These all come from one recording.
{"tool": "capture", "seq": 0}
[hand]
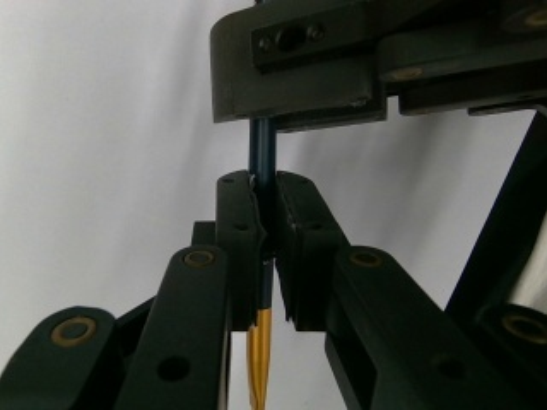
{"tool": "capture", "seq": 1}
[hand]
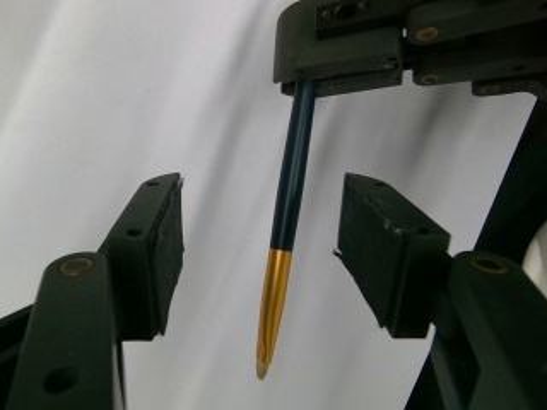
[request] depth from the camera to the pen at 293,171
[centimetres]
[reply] 10.1 centimeters
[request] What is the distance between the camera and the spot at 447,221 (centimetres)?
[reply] 19.6 centimeters
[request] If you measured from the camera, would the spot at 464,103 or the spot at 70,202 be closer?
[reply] the spot at 70,202
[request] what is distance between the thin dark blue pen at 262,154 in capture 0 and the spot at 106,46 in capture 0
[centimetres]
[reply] 9.2 centimeters
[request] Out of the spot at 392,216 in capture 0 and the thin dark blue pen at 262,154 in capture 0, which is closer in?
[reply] the thin dark blue pen at 262,154 in capture 0
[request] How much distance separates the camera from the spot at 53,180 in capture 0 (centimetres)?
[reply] 14.5 centimeters
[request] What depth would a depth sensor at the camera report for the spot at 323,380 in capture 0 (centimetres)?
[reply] 18.3 centimeters
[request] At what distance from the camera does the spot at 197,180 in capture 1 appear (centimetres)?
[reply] 17.2 centimeters
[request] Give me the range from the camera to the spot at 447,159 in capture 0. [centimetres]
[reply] 17.1 centimeters
